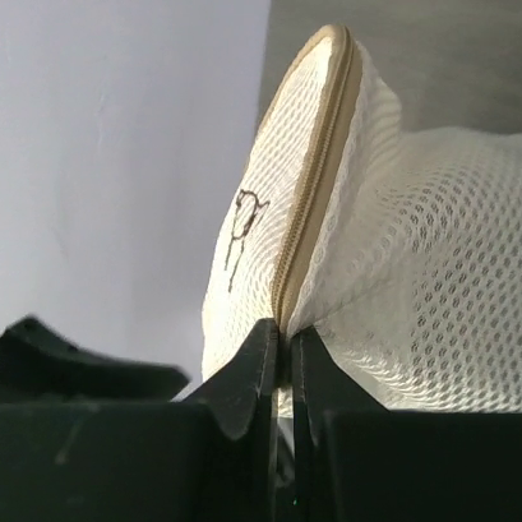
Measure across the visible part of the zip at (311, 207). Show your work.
Actual size ≈ 8.1 cm
Edges: (294, 308), (343, 27)
Size in pixels = √((343 − 294)² + (308 − 27)²) = 285 px
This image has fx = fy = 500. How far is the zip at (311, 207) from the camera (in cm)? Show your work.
Depth = focal length × actual size ÷ size in pixels = 500 × 8.1 ÷ 285 = 14.2 cm
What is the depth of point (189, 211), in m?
0.624
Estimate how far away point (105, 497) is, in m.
0.031
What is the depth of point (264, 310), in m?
0.143
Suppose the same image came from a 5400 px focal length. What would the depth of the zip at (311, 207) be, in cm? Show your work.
Depth = focal length × actual size ÷ size in pixels = 5400 × 8.1 ÷ 285 = 153.5 cm
